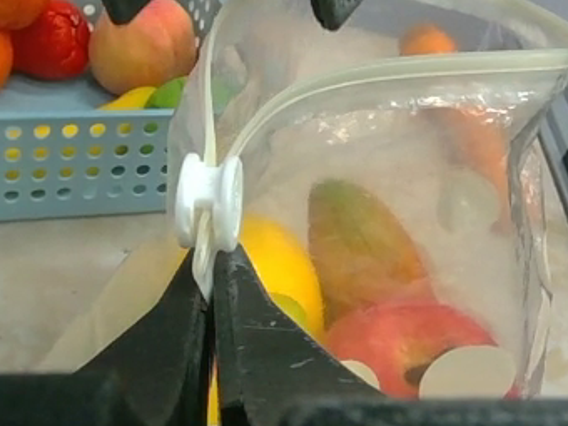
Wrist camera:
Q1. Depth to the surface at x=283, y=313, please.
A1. around 10.7 centimeters

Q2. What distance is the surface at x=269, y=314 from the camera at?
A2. around 10.7 centimeters

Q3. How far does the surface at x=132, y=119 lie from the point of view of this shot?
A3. around 38.3 centimeters

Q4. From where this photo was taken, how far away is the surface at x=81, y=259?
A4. around 40.6 centimeters

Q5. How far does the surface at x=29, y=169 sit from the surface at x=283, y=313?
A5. around 31.3 centimeters

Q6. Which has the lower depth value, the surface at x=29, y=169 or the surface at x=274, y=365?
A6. the surface at x=274, y=365

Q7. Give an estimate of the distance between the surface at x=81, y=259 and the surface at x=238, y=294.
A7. around 31.3 centimeters

